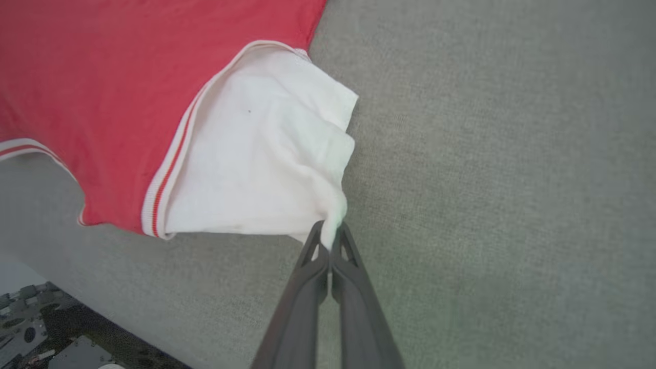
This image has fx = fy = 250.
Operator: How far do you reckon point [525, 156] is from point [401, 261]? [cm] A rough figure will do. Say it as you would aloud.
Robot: Ten centimetres
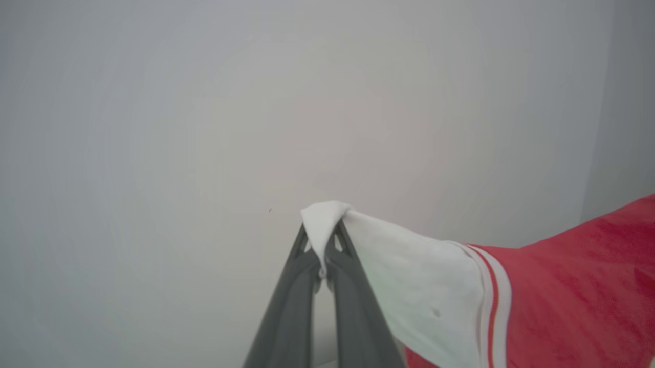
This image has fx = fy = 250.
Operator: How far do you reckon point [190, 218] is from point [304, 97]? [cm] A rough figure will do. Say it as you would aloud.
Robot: Twenty-nine centimetres
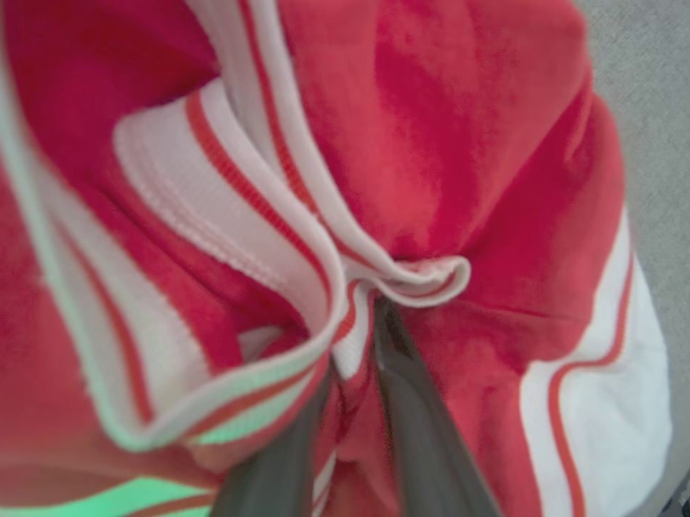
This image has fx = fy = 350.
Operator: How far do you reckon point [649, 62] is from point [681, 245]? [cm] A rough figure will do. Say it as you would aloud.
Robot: Seven centimetres
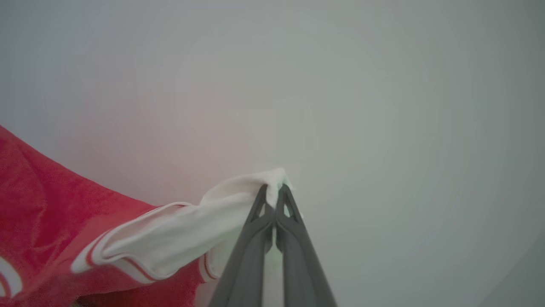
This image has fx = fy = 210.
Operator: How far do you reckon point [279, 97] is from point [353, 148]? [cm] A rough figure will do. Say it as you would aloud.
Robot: Nine centimetres
